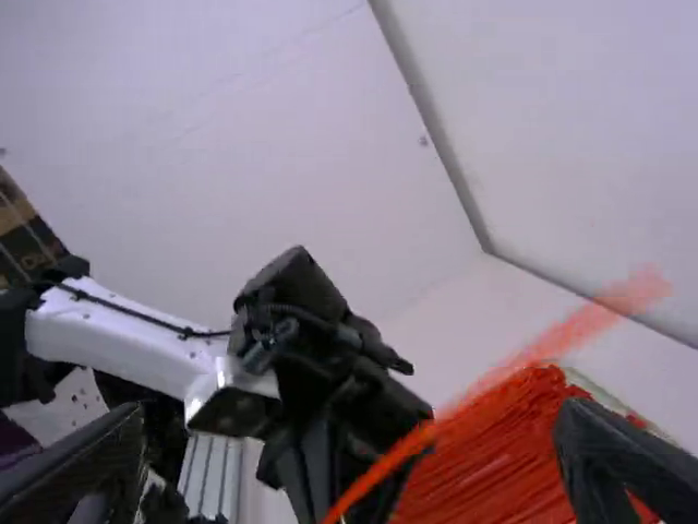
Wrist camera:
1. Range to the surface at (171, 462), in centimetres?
About 208.2 centimetres.
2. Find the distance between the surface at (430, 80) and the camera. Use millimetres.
About 882 millimetres.
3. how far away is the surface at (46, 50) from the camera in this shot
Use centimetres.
About 75.9 centimetres.
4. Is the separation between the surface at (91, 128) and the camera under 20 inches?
No.
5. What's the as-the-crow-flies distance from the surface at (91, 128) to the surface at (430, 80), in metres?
About 0.674 metres.
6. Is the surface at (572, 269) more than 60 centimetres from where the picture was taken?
Yes.
